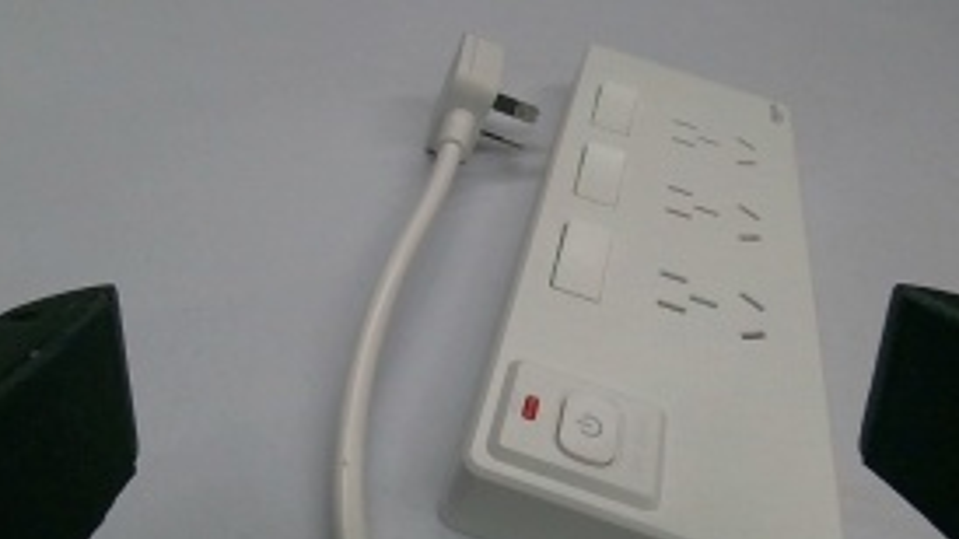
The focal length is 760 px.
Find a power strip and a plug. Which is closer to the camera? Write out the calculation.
Power strip: at (659, 313), depth ≈ 20.6 cm
Plug: at (488, 99), depth ≈ 25.7 cm
Comparison: 20.6 < 25.7
Closer to the camera: power strip
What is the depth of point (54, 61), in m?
0.267
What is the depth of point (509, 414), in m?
0.168
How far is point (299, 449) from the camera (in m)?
0.183
